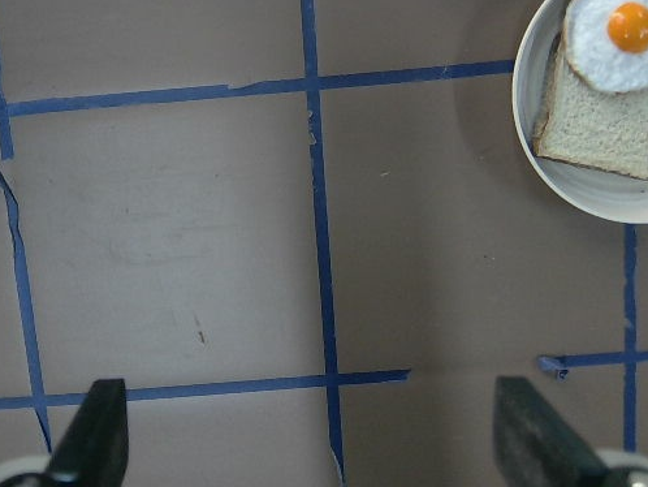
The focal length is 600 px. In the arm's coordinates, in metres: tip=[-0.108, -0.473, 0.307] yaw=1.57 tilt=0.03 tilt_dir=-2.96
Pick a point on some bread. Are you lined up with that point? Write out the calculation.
Bread: pixel (588, 128)
Going straight down, the gripper lands at: (280, 217)
Error right in the image ≈ 0.224 m
Error up in the image ≈ 0.065 m
Image right, in the arm's axes = (cos(yaw), sin(yaw)) = (cos(1.57), sin(1.57)) = (0.001, 1.000)
Image up, in the arm's axes = (-sin(yaw), cos(yaw)) = (-1.000, 0.001)
Move = error right × image right + error up × image up = 0.224 × (0.001, 1.000) + 0.065 × (-1.000, 0.001) = (-0.065, 0.224) m
Goal = tip + move = (-0.108, -0.473) + (-0.065, 0.224) = (-0.173, -0.249) m
Distance to move = √((-0.065)² + 0.224²) = 0.233 m
Lined up (within 0.02 m)? 0.233 ≥ 0.02, so no
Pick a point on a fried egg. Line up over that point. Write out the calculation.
Fried egg: pixel (617, 17)
Going straight down, the gripper lands at: (280, 217)
Error right in the image ≈ 0.236 m
Error up in the image ≈ 0.142 m
Image right, in the arm's axes = (cos(yaw), sin(yaw)) = (cos(1.57), sin(1.57)) = (0.001, 1.000)
Image up, in the arm's axes = (-sin(yaw), cos(yaw)) = (-1.000, 0.001)
Move = error right × image right + error up × image up = 0.236 × (0.001, 1.000) + 0.142 × (-1.000, 0.001) = (-0.142, 0.236) m
Goal = tip + move = (-0.108, -0.473) + (-0.142, 0.236) = (-0.250, -0.237) m
Distance to move = √((-0.142)² + 0.236²) = 0.275 m
Lined up before the move (within 0.02 m)? 0.275 ≥ 0.02, so no
